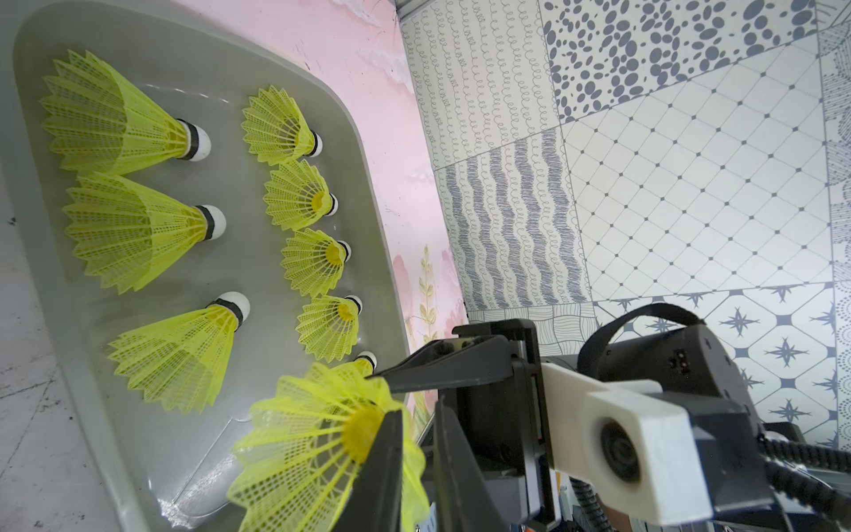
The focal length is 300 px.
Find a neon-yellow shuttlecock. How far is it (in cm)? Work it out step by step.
Position in the image: (134, 229)
Opposite edges: (119, 292), (152, 190)
Size in pixels = √((152 − 119)² + (292 − 190)²) = 107 px
Real size ≈ 6.4 cm
Distance = focal length × real size / size in pixels = 300 × 6.4 / 107 = 17.9 cm
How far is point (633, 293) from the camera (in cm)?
60.7
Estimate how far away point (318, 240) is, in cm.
31.7
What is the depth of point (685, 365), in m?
0.17
